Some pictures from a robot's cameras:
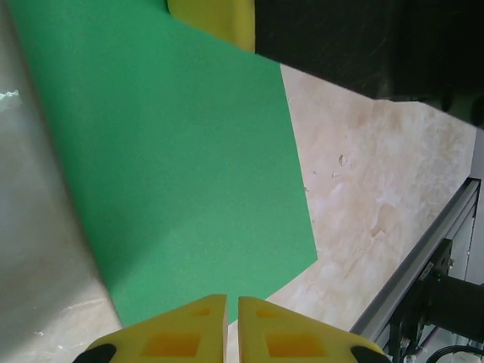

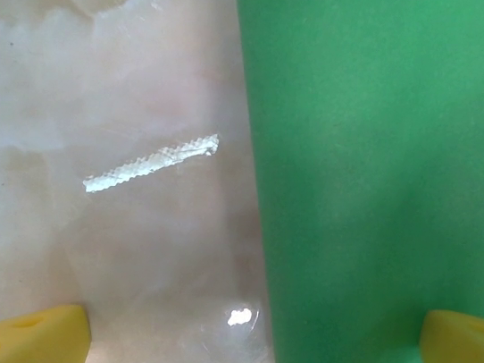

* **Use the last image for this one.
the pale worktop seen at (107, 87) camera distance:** 8.2 cm
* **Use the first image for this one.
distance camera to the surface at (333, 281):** 22.3 cm
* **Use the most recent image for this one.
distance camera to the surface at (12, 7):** 7.9 cm
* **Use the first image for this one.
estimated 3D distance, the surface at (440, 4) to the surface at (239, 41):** 4.1 cm
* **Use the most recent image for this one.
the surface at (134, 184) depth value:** 8.6 cm
